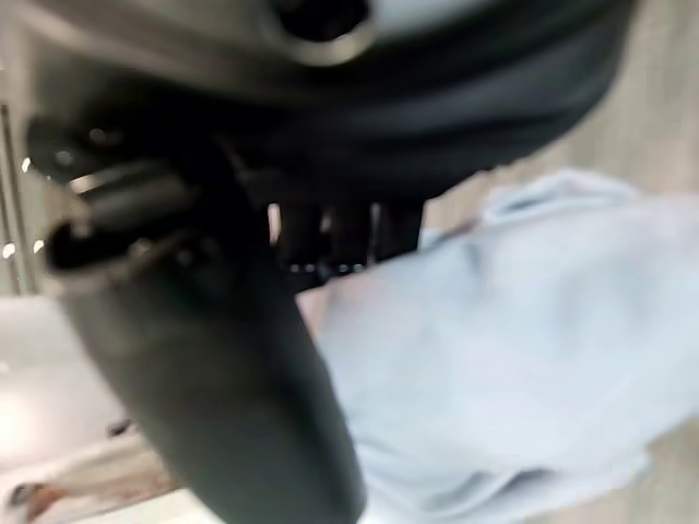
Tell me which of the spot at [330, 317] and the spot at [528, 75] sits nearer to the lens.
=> the spot at [528, 75]
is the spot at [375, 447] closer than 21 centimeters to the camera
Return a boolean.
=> true
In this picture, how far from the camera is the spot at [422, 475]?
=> ~9.1 centimeters
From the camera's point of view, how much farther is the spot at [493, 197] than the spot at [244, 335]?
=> ~5.0 centimeters
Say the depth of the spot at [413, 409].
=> ~8.0 centimeters
